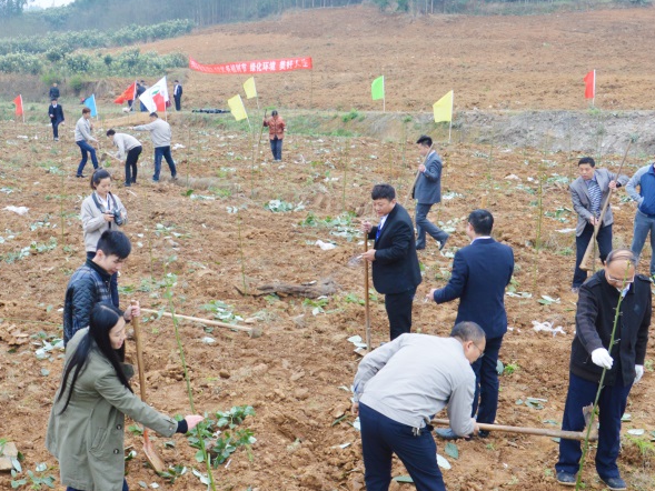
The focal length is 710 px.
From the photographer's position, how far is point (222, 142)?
61.0 feet

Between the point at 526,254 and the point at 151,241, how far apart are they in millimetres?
5008

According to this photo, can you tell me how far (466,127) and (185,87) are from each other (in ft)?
57.4

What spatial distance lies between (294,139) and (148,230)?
10.4 m

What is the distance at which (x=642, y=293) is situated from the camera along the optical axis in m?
4.55

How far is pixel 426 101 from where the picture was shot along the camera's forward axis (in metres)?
24.2

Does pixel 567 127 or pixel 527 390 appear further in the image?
pixel 567 127

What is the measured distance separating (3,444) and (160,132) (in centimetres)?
840

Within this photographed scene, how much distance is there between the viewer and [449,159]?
16409 mm

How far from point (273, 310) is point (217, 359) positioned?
1.27 m

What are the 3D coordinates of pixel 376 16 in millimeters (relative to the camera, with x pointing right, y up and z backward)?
(3414, 16389, -52199)

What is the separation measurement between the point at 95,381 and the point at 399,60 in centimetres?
3349

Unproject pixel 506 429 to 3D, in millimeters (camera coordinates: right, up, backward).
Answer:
(1065, -1102, -4291)

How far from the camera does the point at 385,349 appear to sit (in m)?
3.97

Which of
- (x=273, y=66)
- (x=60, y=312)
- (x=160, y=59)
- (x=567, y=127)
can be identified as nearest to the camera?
(x=60, y=312)

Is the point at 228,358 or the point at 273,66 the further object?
the point at 273,66

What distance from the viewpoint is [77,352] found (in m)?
3.33

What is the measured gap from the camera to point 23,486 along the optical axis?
176 inches

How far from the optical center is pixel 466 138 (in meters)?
20.2

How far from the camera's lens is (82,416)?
11.2 ft

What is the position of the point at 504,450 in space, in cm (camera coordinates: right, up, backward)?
(128, -149, -520)

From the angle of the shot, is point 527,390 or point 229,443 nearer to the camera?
point 229,443

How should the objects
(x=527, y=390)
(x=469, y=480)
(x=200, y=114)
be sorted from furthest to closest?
(x=200, y=114), (x=527, y=390), (x=469, y=480)
